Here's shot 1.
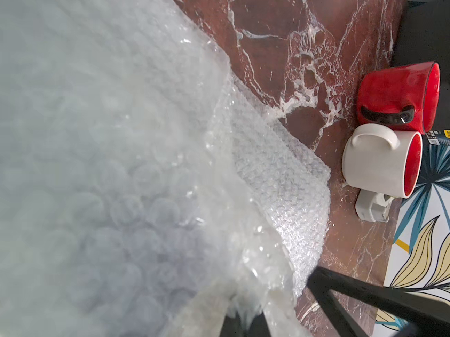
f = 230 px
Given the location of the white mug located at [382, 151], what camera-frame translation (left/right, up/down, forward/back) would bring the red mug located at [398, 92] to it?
0.021 m left, 0.072 m down, 0.001 m forward
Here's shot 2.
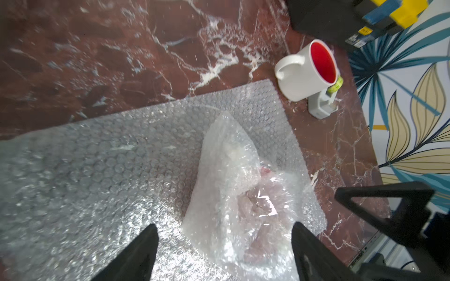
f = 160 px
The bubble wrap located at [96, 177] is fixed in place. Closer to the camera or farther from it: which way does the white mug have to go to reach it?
closer
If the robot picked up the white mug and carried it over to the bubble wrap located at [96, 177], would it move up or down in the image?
down
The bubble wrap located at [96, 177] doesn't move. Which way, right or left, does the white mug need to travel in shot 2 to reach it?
left
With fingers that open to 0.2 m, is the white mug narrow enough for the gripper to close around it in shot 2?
yes
